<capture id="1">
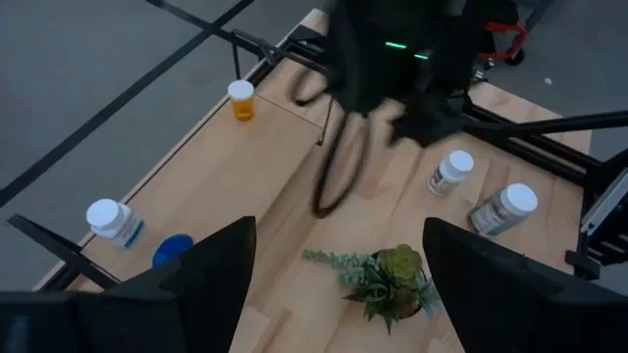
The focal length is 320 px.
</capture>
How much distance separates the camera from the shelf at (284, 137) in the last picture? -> About 60.0cm from the camera.
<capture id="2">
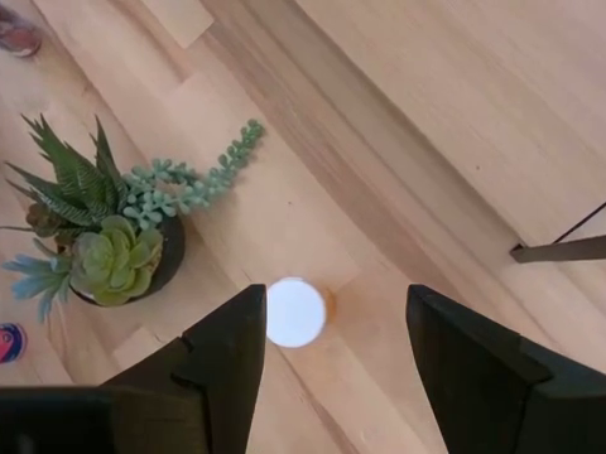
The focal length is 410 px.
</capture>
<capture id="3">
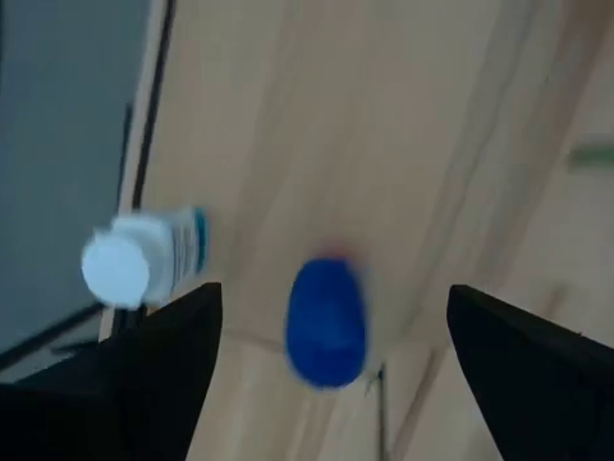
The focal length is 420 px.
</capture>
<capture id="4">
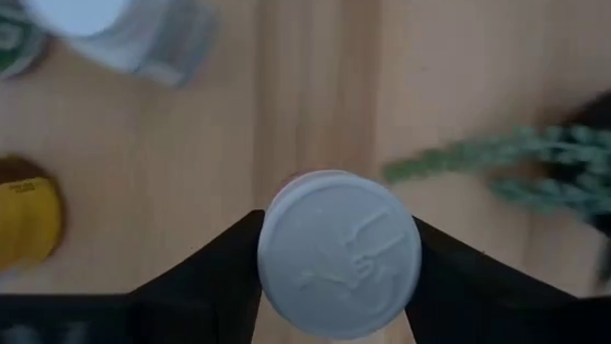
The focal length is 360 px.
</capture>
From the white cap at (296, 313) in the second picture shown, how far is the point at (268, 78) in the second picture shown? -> approx 21.6cm
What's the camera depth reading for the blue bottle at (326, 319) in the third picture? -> It's 19.0cm away.
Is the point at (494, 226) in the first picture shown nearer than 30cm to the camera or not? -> no
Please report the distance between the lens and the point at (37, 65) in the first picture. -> 170.9cm or so.
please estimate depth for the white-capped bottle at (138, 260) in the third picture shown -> It's 20.9cm away.
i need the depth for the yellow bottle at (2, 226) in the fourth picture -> Maybe 16.3cm.
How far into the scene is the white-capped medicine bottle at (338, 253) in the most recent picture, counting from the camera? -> The white-capped medicine bottle at (338, 253) in the most recent picture sits about 8.1cm away.
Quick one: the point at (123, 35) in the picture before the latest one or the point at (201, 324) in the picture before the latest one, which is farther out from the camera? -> The point at (123, 35) in the picture before the latest one, I'd say.
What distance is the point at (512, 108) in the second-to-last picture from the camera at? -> 28.2cm or so.
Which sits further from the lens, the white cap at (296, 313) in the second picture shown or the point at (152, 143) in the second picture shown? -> The point at (152, 143) in the second picture shown, by depth.
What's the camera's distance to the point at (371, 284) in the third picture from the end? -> Maybe 32.5cm.
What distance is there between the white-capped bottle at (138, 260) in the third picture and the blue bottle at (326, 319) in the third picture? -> Somewhere around 10.0cm.
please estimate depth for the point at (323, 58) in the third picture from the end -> Its depth is about 35.7cm.
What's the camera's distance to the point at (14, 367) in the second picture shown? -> Approximately 40.1cm.
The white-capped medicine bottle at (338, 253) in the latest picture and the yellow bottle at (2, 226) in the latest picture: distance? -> roughly 17.1cm
